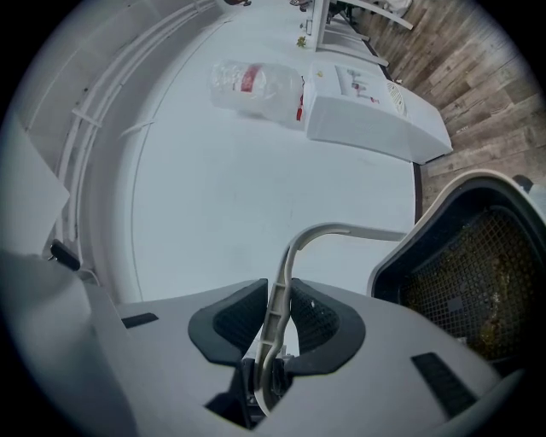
[request] Can you tell how far point (247, 221) is from the camera? I need it in centimeters. No need to be exact. Write numbers in words.
[reply] Sixty-seven centimetres.
[request] Can you tell how far point (362, 154) is from the camera? I need it in centimeters. No need to be exact. Write numbers in words.
[reply] Sixty-three centimetres.
[request] Can you tell how far point (387, 148) is from the camera? I need it in centimeters. No need to be exact. Write numbers in words.
[reply] Fifty-four centimetres.
[request] Can you tell how far point (275, 247) is from the camera? I need it in centimeters. No need to be exact. Write numbers in words.
[reply] Sixty-six centimetres.
[request] Can you tell how far point (293, 119) is from the camera? I need it in centimeters. No need to be exact. Write numbers in words.
[reply] Fifty-five centimetres.
[request] Can you tell how far point (180, 160) is from the camera? I need it in centimeters. No need to be exact. Write numbers in words.
[reply] Sixty-eight centimetres.
[request] What distance is point (177, 155) from the camera at? I need it in centimeters. No need to be exact. Write numbers in words.
[reply] Sixty-eight centimetres.
